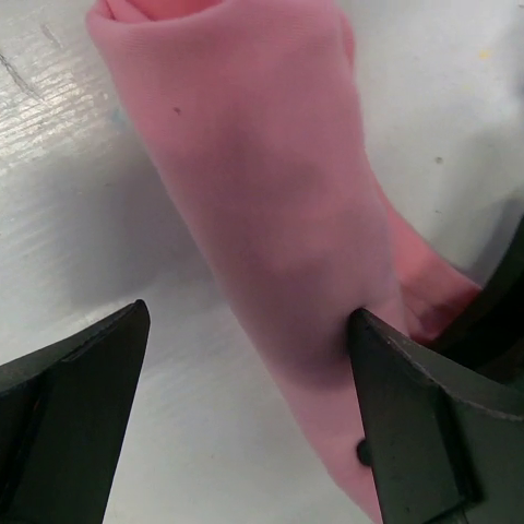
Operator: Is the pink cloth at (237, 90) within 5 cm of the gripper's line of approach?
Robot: No.
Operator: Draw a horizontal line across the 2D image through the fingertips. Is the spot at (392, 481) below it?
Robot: Yes.
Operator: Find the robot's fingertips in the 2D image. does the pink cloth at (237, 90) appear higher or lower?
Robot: The pink cloth at (237, 90) is higher in the 2D image.
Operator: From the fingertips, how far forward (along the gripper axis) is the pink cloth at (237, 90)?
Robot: Estimated 3.1 cm.
